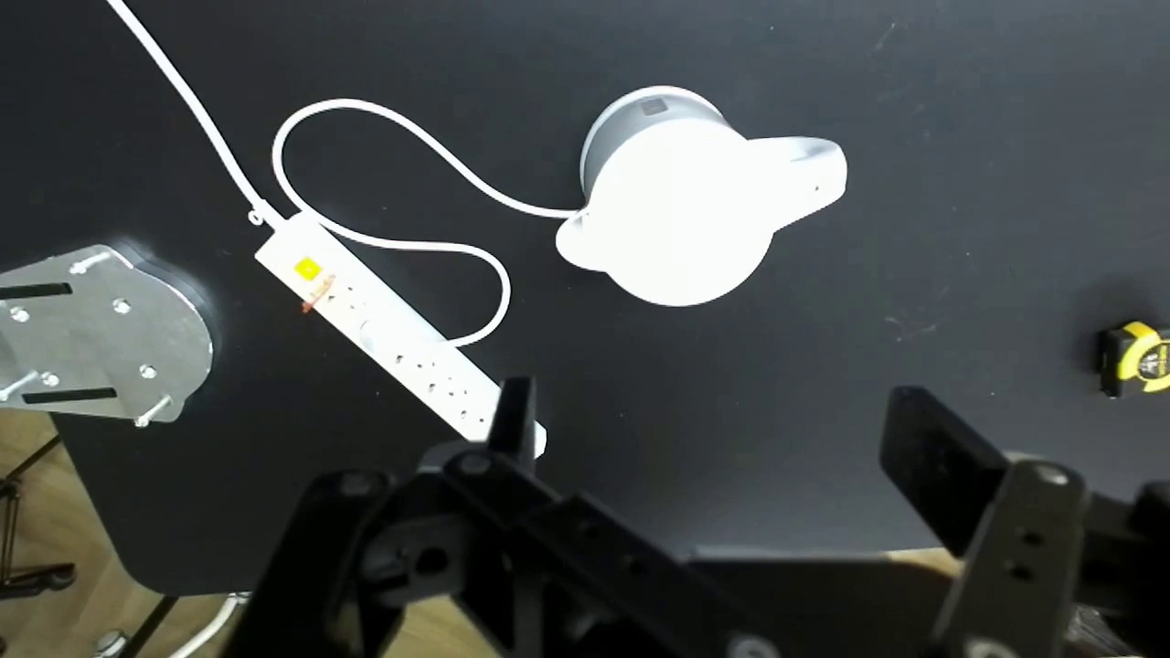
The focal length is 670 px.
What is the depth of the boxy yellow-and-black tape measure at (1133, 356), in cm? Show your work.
Actual span ≈ 5.7 cm
Edge pixels: (1133, 321), (1133, 382)
Span in pixels = 382 - 321 = 61 px
Distance from the camera = focal length * actual span / span in pixels = 670 * 5.7 / 61 = 62.6 cm
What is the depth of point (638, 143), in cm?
40.9
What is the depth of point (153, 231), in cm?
62.0
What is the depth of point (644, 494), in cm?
73.9
